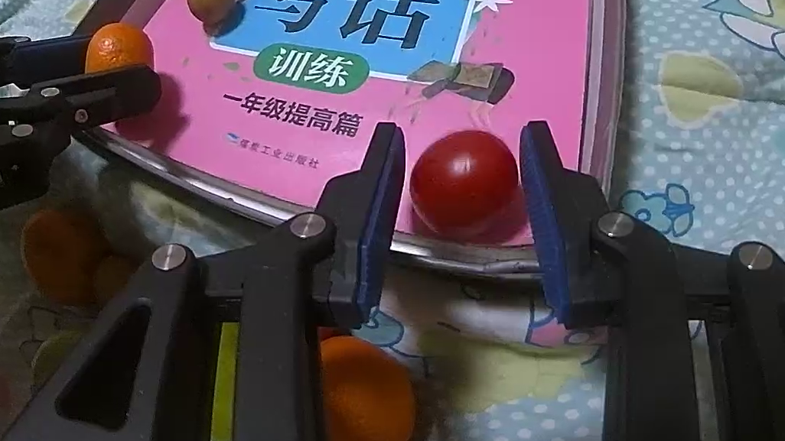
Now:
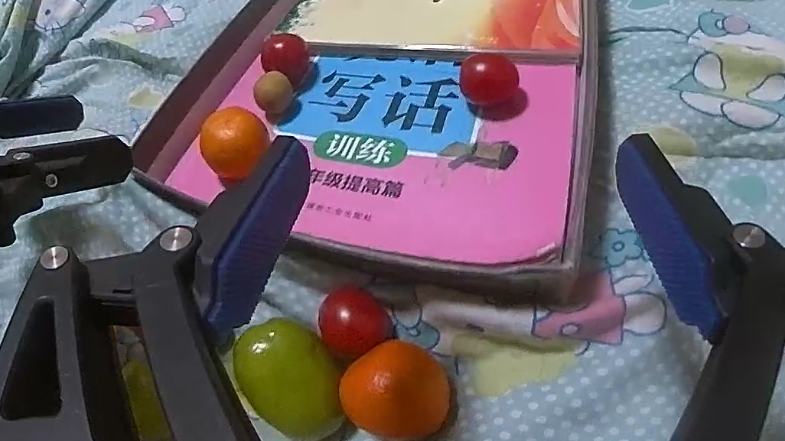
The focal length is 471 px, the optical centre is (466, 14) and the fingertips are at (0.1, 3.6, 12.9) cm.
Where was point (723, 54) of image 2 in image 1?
out of view
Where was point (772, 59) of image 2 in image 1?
out of view
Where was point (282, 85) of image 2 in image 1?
out of view
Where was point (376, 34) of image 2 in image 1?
out of view
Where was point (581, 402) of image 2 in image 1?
[588, 431]
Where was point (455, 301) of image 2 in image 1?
[424, 289]
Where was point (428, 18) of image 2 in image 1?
out of view
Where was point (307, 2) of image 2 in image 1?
out of view
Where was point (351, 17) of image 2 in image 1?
out of view
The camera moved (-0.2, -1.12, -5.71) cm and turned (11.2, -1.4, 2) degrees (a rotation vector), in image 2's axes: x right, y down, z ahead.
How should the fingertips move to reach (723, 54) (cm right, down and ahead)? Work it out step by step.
Match in image 1: out of view, so can't triangulate
Estimated depth ≈ 23.4 cm
Right of the camera ≈ 14.3 cm
Down from the camera ≈ 2.2 cm
Offset = (right, down, depth) − fingertips = (14.3, 2.2, 23.4) − (0.1, 3.6, 12.9) = (14.2, -1.4, 10.5) cm
Between the fingers? no
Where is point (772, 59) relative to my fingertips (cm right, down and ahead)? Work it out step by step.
Match in image 1: out of view, so can't triangulate
Estimated depth ≈ 22.0 cm
Right of the camera ≈ 16.9 cm
Down from the camera ≈ 2.5 cm
Offset = (right, down, depth) − fingertips = (16.9, 2.5, 22.0) − (0.1, 3.6, 12.9) = (16.8, -1.1, 9.1) cm
Between the fingers? no
